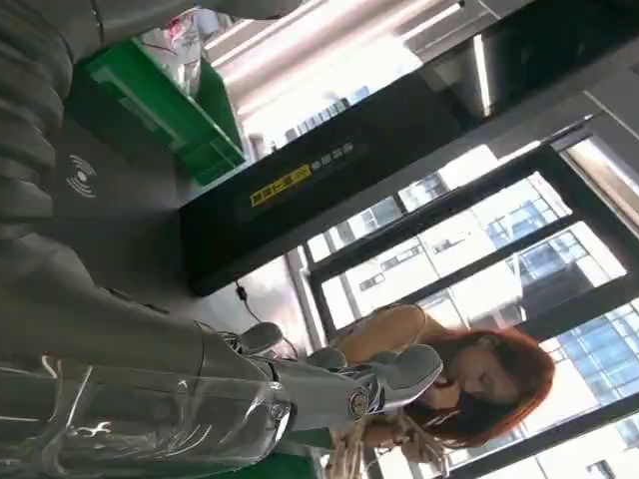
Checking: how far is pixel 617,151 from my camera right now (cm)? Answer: 297.1 cm.
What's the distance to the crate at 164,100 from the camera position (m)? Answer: 0.687 m.
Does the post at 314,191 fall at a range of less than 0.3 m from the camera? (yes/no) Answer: No.
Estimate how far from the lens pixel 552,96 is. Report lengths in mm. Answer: 481 mm.
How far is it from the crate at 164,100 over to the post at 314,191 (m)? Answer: 0.314 m.
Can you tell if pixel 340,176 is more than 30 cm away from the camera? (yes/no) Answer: Yes.
